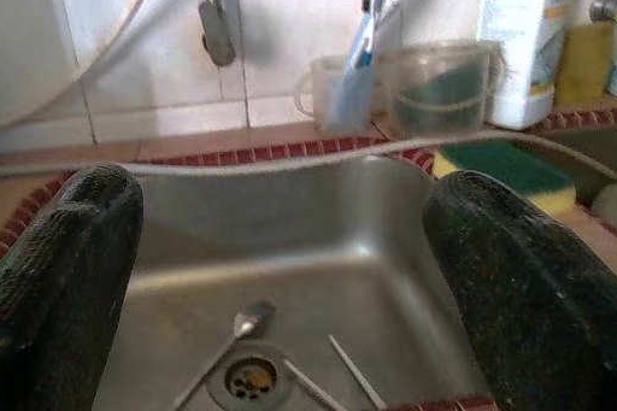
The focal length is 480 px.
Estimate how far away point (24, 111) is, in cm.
57.6
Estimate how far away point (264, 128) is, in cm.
61.1
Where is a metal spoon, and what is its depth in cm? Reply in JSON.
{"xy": [252, 320], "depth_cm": 53.0}
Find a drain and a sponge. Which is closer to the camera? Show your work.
Drain: pixel (250, 383), depth ≈ 46.5 cm
Sponge: pixel (536, 181), depth ≈ 39.7 cm
Compare the depths: 39.7 < 46.5
Closer: sponge
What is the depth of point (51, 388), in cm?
6.3
